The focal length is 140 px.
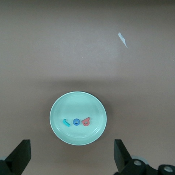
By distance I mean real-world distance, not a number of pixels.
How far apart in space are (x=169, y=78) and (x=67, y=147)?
44.4cm

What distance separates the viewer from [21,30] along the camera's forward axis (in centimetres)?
46.6

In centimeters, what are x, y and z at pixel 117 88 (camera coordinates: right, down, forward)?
(10.4, 0.5, 49.9)

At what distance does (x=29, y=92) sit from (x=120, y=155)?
0.451 meters

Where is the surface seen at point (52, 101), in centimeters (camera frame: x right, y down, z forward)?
(-12.8, 5.0, 50.8)

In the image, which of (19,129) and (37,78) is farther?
(19,129)

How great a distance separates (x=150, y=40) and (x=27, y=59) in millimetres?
418

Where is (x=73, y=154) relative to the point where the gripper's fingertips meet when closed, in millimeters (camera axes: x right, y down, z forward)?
(-38, 197, 382)

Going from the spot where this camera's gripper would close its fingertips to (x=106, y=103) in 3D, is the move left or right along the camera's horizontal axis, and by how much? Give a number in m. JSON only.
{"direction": "right", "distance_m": 0.085}

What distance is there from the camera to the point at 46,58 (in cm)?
48.2

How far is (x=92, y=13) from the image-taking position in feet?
1.498

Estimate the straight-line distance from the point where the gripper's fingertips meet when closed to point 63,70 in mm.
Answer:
354

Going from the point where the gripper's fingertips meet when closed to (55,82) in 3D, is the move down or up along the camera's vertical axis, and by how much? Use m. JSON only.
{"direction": "up", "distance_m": 0.083}

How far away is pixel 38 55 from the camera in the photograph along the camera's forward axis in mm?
480

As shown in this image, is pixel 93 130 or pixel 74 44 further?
pixel 93 130

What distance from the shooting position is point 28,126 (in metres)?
0.526

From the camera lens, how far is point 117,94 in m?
0.502

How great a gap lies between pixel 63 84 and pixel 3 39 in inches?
10.12

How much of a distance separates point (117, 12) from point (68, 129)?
436 millimetres

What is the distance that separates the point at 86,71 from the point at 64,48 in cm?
10.9

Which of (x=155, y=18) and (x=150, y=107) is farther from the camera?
(x=150, y=107)

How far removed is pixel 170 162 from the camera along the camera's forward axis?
1.793 ft

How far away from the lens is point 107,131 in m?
0.527

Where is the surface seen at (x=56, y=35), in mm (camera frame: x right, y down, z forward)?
(-103, -172, 469)

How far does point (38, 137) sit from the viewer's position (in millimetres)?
534
